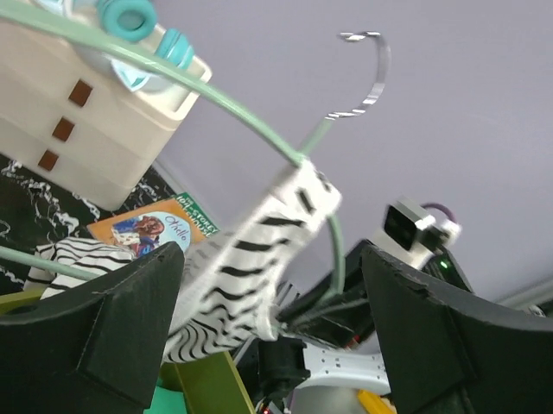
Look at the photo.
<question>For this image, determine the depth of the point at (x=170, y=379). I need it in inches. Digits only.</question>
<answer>19.1</answer>
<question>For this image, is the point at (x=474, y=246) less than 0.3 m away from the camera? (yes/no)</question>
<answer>no</answer>
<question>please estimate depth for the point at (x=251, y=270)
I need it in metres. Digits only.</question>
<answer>0.211</answer>
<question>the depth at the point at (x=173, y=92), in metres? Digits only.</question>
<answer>0.558</answer>
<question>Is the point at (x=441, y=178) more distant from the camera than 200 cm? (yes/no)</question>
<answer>no</answer>
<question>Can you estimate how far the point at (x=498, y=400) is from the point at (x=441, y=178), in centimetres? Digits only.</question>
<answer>67.4</answer>
